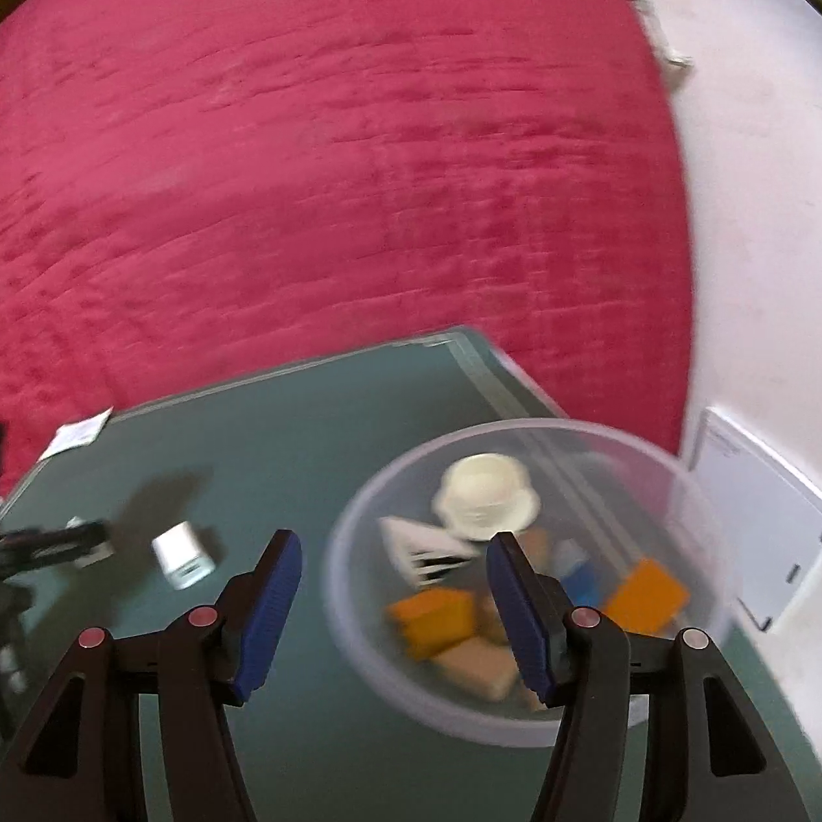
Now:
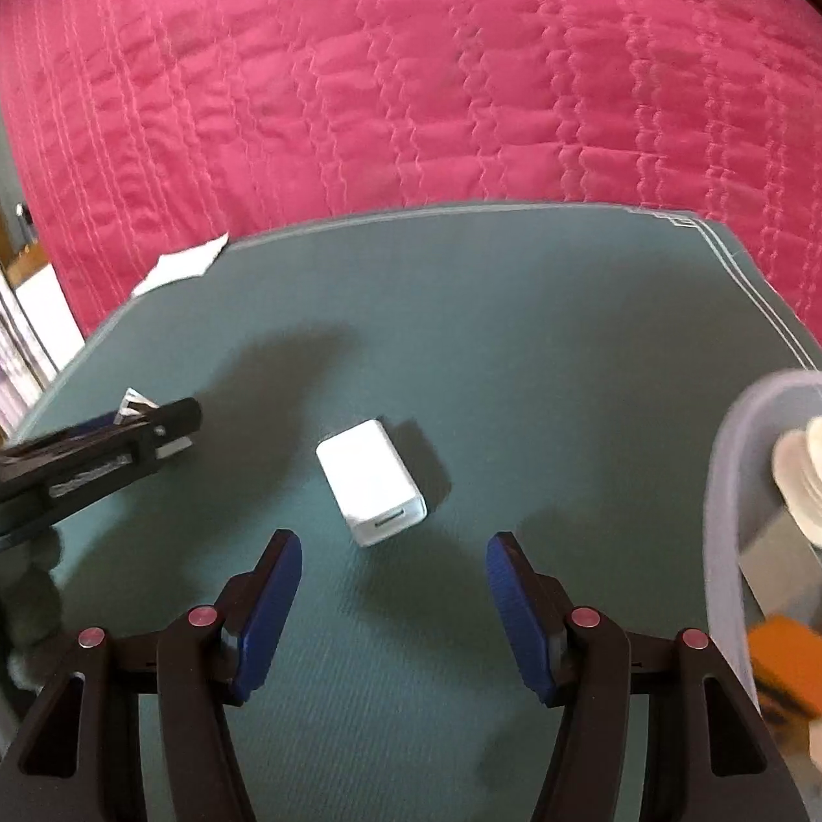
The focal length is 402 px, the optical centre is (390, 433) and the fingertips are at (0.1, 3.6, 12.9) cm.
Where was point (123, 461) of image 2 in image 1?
[73, 545]
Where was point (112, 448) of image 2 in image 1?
[66, 538]
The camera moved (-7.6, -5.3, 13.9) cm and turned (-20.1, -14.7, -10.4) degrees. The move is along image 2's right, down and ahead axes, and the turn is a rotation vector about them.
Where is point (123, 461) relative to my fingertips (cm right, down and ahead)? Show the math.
Same point in image 1: (73, 545)
Lens distortion: too large to triangulate
Depth by eye ≈ 12.2 cm
Right of the camera ≈ -9.7 cm
Down from the camera ≈ 1.0 cm
Offset = (right, down, depth) - fingertips = (-9.7, 1.0, 12.2) - (0.1, 3.6, 12.9) = (-9.8, -2.6, -0.7) cm
Between the fingers? no
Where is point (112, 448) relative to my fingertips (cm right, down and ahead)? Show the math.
Same point in image 1: (66, 538)
Lens distortion: too large to triangulate
Depth by eye ≈ 11.6 cm
Right of the camera ≈ -9.7 cm
Down from the camera ≈ 0.5 cm
Offset = (right, down, depth) - fingertips = (-9.7, 0.5, 11.6) - (0.1, 3.6, 12.9) = (-9.8, -3.1, -1.3) cm
Between the fingers? no
